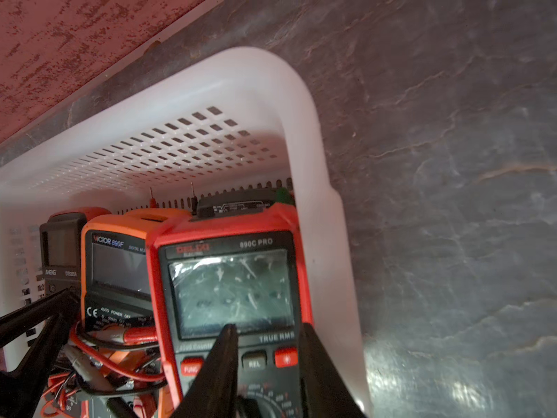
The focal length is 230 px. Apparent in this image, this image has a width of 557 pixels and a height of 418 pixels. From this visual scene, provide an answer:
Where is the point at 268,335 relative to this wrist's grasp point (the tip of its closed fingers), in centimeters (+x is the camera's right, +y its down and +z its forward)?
(0.0, 0.7, 1.7)

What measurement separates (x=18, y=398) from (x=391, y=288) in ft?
0.863

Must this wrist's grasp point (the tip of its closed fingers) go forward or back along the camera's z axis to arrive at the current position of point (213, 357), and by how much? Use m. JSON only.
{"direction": "back", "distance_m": 0.020}

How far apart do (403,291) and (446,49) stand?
0.153 metres

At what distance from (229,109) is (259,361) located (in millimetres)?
116

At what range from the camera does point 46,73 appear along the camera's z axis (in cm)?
30.1

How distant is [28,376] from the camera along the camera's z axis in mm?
151

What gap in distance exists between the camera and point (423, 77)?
0.161 meters

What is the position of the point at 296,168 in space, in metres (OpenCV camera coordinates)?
(0.007, -0.015, 0.093)

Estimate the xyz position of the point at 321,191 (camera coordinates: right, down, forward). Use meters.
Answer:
(0.016, -0.006, 0.090)

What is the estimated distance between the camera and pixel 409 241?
0.569 feet

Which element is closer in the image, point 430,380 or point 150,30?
point 430,380

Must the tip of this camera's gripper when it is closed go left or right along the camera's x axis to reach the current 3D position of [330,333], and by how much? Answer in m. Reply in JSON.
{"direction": "right", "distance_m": 0.025}

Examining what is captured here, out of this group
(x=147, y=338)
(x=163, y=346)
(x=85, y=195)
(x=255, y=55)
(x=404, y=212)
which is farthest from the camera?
(x=85, y=195)

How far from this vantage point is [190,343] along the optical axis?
118 mm

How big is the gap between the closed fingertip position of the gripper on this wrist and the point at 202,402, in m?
0.038

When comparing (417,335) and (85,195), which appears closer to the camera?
(417,335)

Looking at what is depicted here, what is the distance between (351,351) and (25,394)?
0.215 metres

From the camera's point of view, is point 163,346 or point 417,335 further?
point 417,335

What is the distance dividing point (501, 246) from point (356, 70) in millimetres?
143

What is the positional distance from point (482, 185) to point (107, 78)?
1.334 ft

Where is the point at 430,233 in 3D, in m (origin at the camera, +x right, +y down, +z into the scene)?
(0.103, 0.015, 0.168)

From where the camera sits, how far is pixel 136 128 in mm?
128

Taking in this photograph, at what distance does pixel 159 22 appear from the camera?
259mm

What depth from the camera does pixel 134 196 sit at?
0.841 ft

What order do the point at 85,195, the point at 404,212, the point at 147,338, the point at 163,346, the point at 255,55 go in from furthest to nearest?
1. the point at 85,195
2. the point at 404,212
3. the point at 147,338
4. the point at 163,346
5. the point at 255,55

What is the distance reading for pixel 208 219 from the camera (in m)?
0.121
